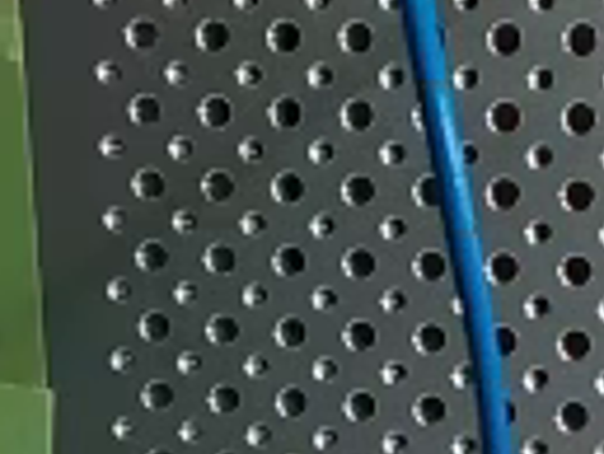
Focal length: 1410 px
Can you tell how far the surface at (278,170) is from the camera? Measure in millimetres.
394 mm.

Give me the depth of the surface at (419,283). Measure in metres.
0.384 m.

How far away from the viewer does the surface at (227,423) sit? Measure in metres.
0.405 m.

